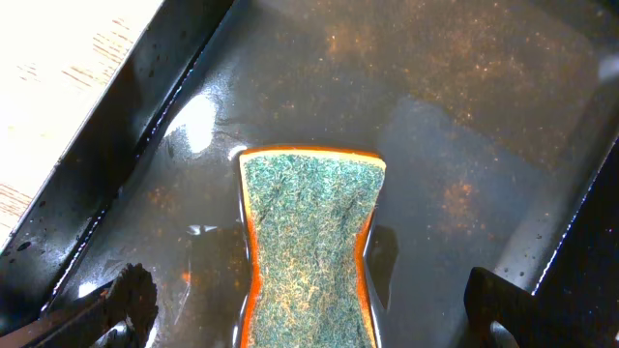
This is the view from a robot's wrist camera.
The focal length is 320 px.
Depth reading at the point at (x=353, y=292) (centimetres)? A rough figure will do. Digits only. 12
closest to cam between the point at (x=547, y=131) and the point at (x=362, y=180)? point at (x=362, y=180)
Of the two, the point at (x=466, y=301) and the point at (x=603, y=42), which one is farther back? point at (x=603, y=42)
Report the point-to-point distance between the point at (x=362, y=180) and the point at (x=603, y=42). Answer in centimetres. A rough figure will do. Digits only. 14
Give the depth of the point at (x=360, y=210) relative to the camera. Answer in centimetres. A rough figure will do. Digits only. 12
